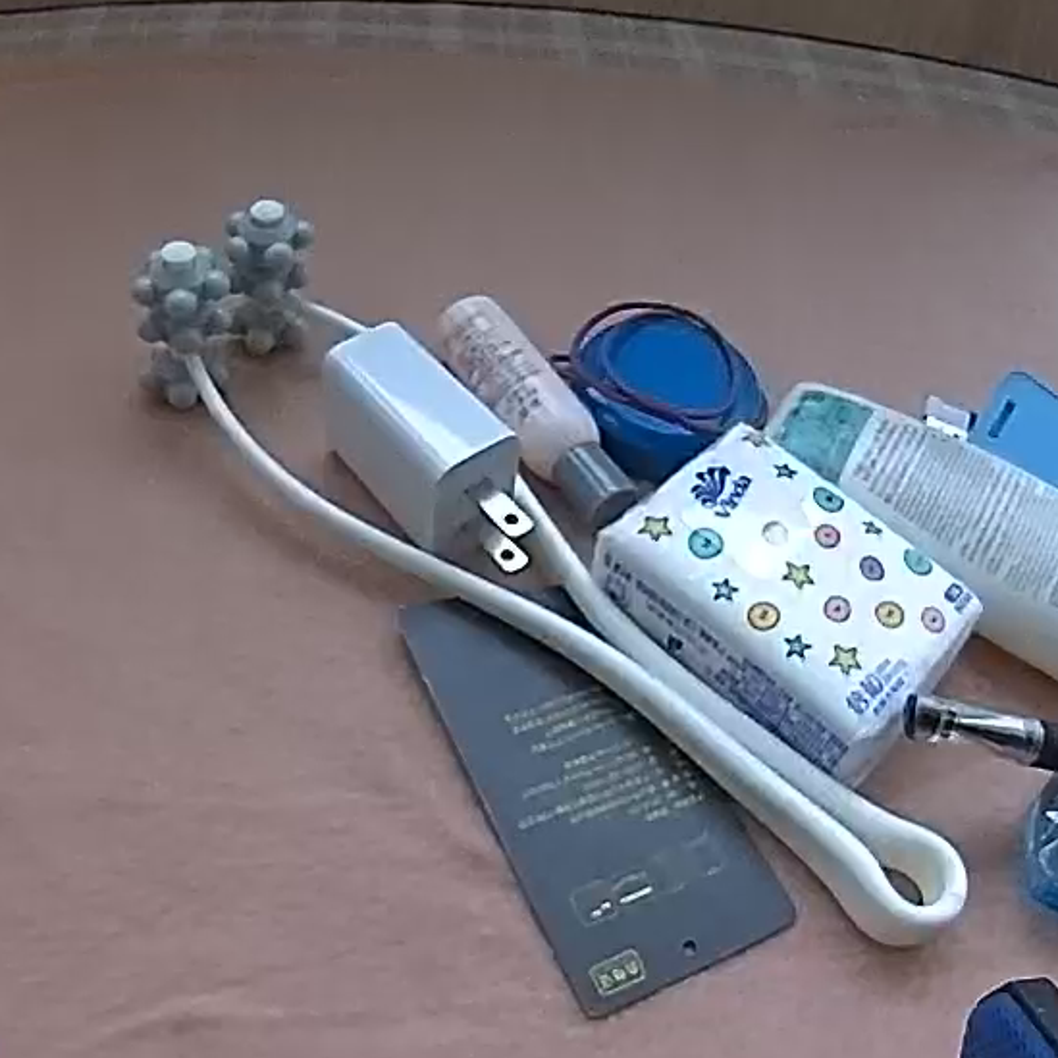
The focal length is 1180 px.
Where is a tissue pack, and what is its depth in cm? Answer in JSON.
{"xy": [789, 596], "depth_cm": 25.6}
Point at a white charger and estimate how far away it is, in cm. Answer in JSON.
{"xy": [423, 442], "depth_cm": 26.8}
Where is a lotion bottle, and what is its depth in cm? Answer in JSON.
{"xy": [1030, 538], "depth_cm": 27.3}
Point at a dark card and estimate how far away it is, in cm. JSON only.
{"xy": [596, 808], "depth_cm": 25.1}
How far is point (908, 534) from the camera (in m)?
0.276
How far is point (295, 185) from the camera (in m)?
0.346
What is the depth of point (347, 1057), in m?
0.218
